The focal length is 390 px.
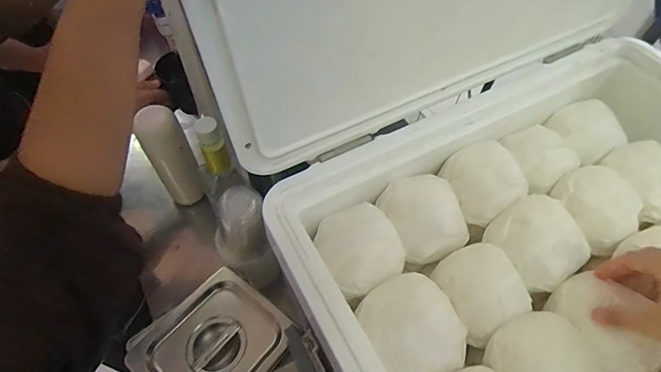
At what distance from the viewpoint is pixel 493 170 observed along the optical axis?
0.406 metres

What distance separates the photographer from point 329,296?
0.309 m

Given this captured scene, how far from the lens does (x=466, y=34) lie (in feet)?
1.436

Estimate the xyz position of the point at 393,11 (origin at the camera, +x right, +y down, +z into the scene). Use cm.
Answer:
(6.2, -17.4, 39.0)

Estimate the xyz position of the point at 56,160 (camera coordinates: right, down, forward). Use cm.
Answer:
(-17.9, -1.7, 25.6)

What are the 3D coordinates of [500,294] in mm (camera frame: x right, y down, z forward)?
(147, 93, 337)

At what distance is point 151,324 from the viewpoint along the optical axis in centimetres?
52.3

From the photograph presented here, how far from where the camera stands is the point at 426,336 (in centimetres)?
31.6

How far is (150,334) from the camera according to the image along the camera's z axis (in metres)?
0.513

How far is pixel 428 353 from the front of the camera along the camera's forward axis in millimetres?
314

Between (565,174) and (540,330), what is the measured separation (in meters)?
0.187

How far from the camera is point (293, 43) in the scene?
1.101 ft

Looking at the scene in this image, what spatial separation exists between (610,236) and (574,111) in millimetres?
174

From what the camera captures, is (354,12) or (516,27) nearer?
(354,12)

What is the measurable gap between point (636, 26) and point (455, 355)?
2.013 meters

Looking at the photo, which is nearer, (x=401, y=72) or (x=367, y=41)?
(x=367, y=41)

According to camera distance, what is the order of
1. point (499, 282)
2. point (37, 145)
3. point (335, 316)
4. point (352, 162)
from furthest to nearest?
point (352, 162)
point (499, 282)
point (335, 316)
point (37, 145)

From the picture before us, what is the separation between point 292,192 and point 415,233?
0.125m

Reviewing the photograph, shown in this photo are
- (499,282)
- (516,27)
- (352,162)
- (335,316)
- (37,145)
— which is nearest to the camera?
(37,145)

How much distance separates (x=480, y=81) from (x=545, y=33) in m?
0.106

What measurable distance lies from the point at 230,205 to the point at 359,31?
265 millimetres

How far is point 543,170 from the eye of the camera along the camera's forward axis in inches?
16.90

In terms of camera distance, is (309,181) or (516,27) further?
(516,27)
